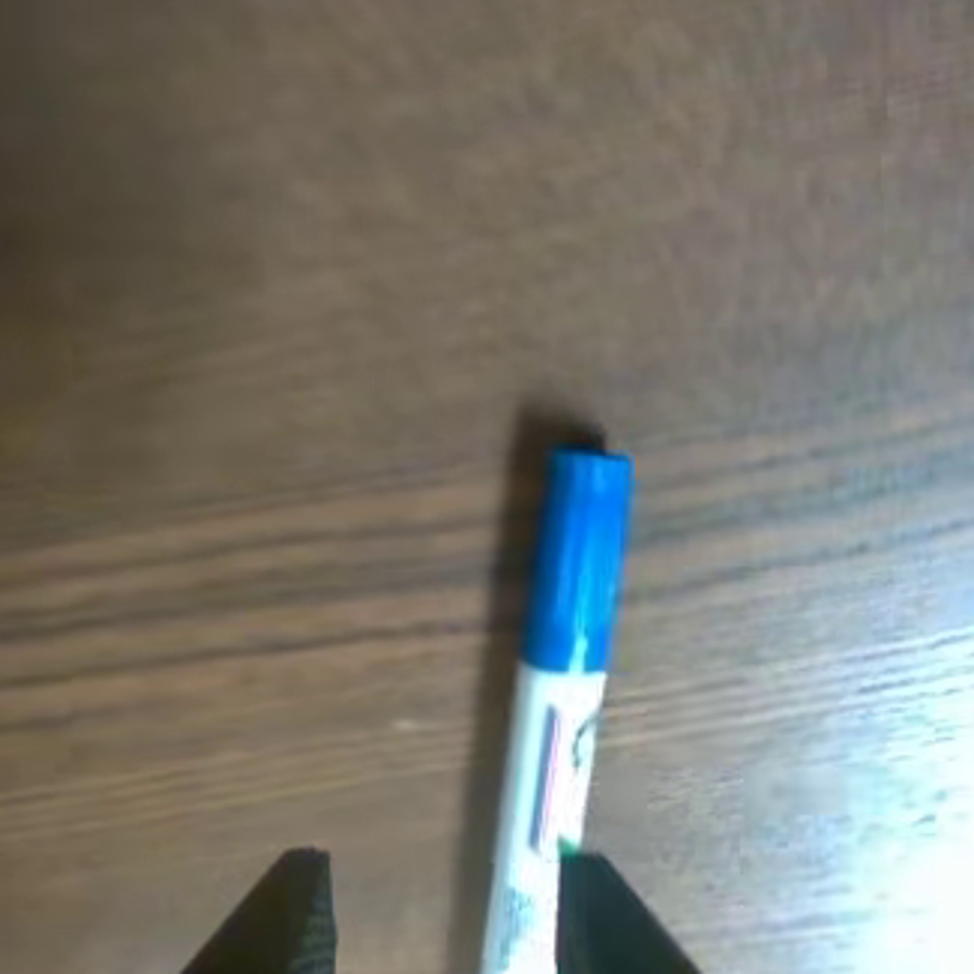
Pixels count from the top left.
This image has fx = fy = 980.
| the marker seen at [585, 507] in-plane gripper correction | Right: 2 centimeters, up: 1 centimeter. |
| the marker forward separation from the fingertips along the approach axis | 8 centimeters. |
